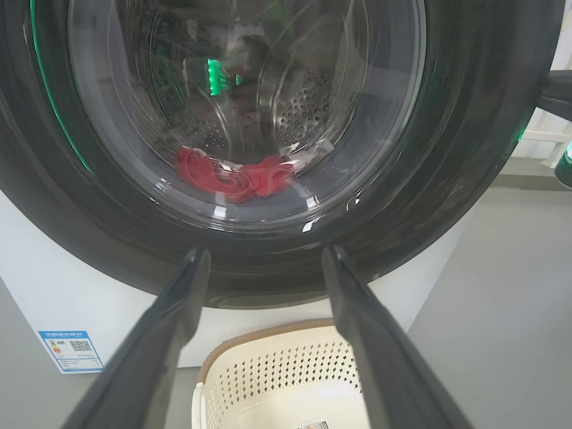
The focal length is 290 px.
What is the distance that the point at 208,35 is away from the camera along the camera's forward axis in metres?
0.296

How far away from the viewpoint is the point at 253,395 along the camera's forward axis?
461 millimetres

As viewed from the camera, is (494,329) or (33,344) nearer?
(33,344)

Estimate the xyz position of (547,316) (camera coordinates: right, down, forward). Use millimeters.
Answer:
(650, 254, 721)

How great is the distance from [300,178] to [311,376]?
0.350 meters

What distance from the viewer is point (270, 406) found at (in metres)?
0.462

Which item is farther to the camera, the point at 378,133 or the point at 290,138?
the point at 290,138

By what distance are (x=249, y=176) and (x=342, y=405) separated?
1.352ft

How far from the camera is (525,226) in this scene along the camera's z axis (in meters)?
1.116

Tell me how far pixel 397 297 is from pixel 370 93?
1.010ft

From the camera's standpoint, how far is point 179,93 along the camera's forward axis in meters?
0.327

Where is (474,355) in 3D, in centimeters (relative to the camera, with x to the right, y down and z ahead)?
(39.3, 29.4, 60.0)

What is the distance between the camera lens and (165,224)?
310mm

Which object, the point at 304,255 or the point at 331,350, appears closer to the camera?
the point at 304,255

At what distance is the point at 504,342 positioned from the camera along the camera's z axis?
64.1 centimetres

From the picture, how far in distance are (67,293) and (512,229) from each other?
4.405 ft

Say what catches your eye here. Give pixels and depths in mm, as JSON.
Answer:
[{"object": "blue label", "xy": [70, 350], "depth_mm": 409}, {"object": "red clothes", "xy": [235, 175], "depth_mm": 382}, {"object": "washing machine door", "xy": [3, 179], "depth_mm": 235}]

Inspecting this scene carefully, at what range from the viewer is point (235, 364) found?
0.416m
